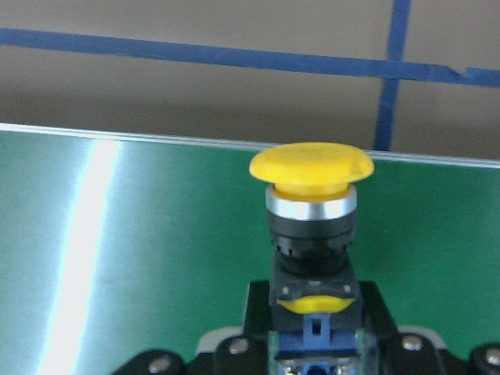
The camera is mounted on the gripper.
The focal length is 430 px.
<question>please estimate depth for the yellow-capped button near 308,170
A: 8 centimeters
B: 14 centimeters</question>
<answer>B</answer>
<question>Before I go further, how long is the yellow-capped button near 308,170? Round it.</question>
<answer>4 centimeters</answer>
